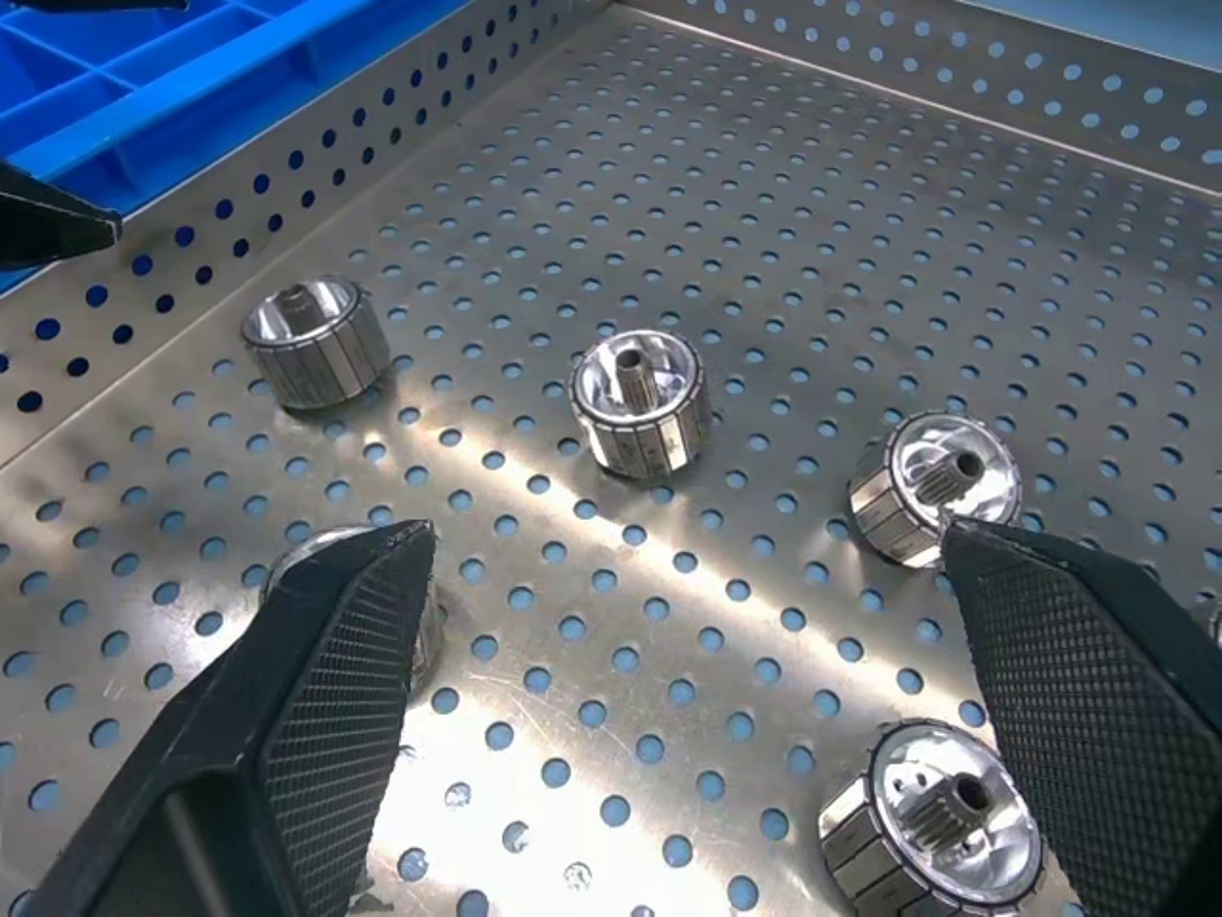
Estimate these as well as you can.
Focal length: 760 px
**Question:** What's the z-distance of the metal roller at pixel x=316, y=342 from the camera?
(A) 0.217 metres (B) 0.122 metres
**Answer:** (A)

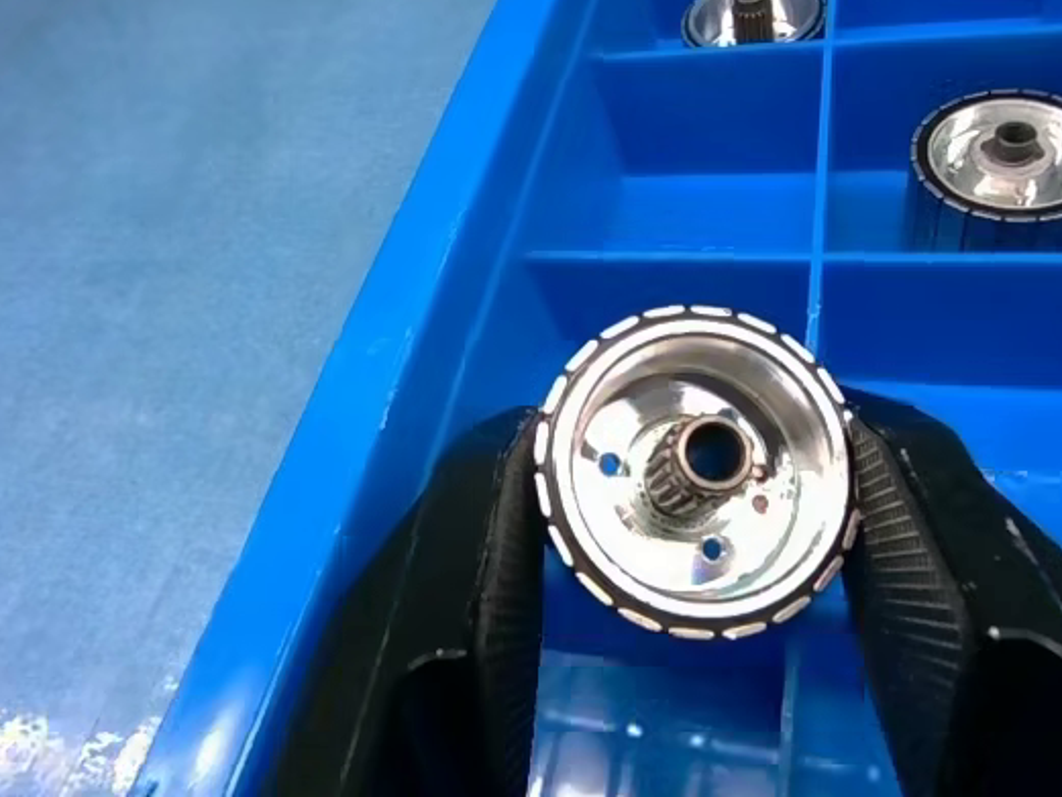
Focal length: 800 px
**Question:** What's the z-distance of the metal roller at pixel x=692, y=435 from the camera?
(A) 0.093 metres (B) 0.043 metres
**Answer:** (A)

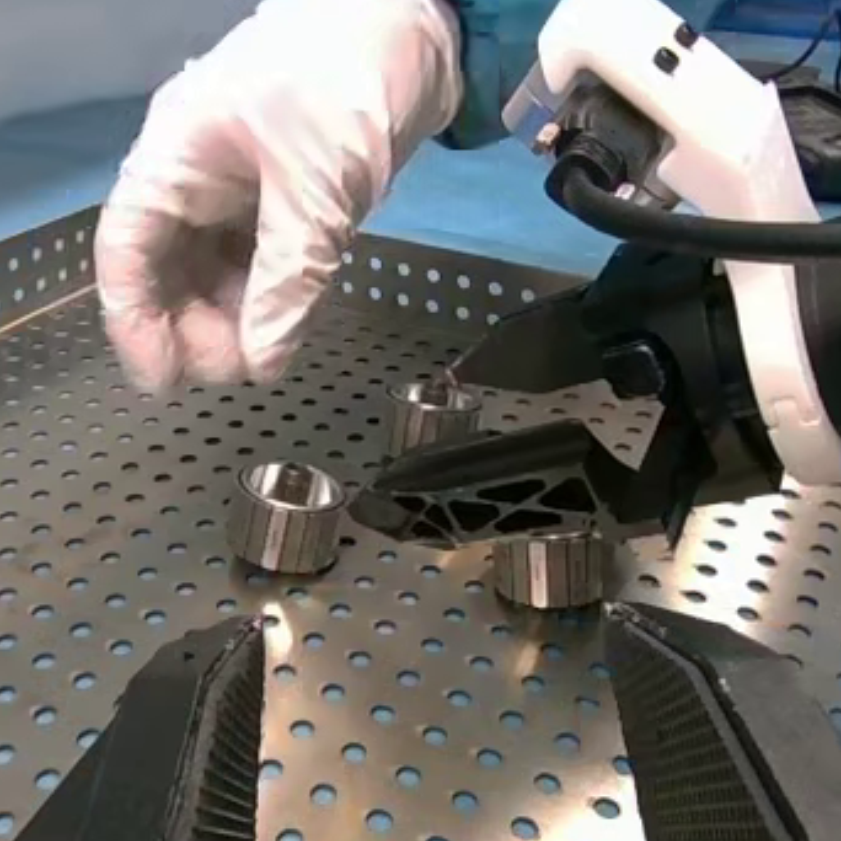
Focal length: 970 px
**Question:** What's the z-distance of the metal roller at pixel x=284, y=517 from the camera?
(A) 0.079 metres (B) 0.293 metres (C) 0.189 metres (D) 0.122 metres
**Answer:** (B)

